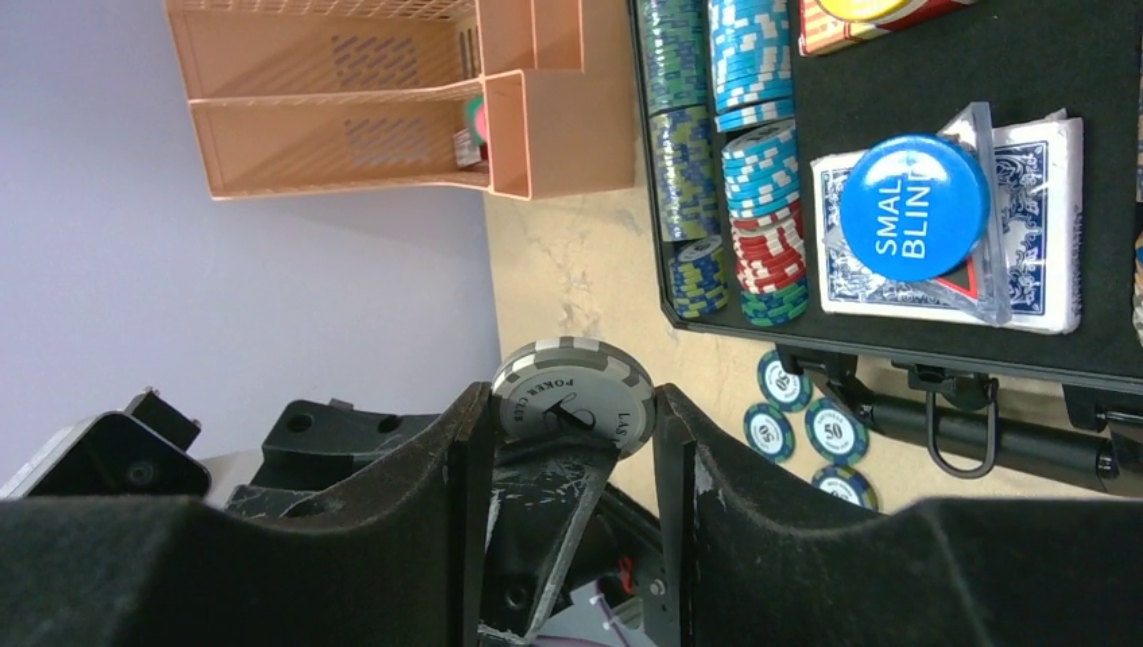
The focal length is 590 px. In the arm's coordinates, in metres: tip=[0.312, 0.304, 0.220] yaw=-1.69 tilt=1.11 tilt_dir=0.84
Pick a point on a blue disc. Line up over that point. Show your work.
Blue disc: pixel (914, 194)
Where the gripper would land: (909, 303)
Gap right in the image ≈ 0.004 m
Gap up in the image ≈ 0.042 m
Image right, in the arm's axes = (cos(yaw), sin(yaw)) = (cos(-1.69), sin(-1.69)) = (-0.119, -0.993)
Image up, in the arm's axes = (-sin(yaw), cos(yaw)) = (0.993, -0.119)
Move = gap right × image right + gap up × image up = 0.004 × (-0.119, -0.993) + 0.042 × (0.993, -0.119) = (0.041, -0.009) m
Goal = tip + move = (0.312, 0.304) + (0.041, -0.009) = (0.353, 0.295) m
Length of the move = √(0.041² + (-0.009)²) = 0.042 m
Already lined up (within 0.02 m)? 0.042 ≥ 0.02, so no
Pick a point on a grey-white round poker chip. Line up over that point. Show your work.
Grey-white round poker chip: pixel (573, 387)
Where the gripper would land: (909, 303)
Gap right in the image ≈ 0.013 m, ignoring height (the point only appears left of the landing spot because of the viewpoint)
Gap up in the image ≈ 0.009 m, ignoring height (the point only appears below the landing spot because of the viewpoint)
Image right, in the arm's axes = (cos(yaw), sin(yaw)) = (cos(-1.69), sin(-1.69)) = (-0.119, -0.993)
Image up, in the arm's axes = (-sin(yaw), cos(yaw)) = (0.993, -0.119)
Move = gap right × image right + gap up × image up = 0.013 × (-0.119, -0.993) + 0.009 × (0.993, -0.119) = (0.007, -0.014) m
Goal = tip + move = (0.312, 0.304) + (0.007, -0.014) = (0.319, 0.290) m
Length of the move = √(0.007² + (-0.014)²) = 0.016 m
Already lined up (within 0.02 m)? 0.016 < 0.02, so yes
